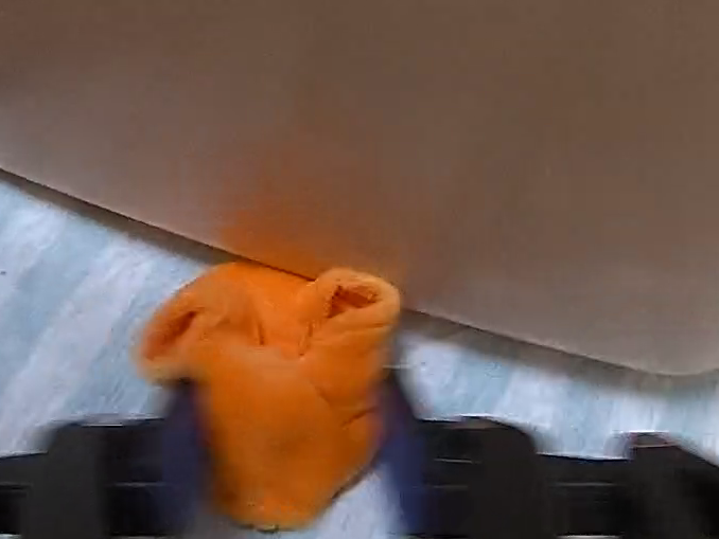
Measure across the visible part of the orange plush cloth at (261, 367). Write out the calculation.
Actual span ≈ 5.0 cm
Endpoints: (235, 519), (278, 271)
Apparent span = √((278 - 235)² + (519 - 271)²) = 252 px
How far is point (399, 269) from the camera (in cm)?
15.5
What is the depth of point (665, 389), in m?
0.17
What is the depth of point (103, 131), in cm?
15.3
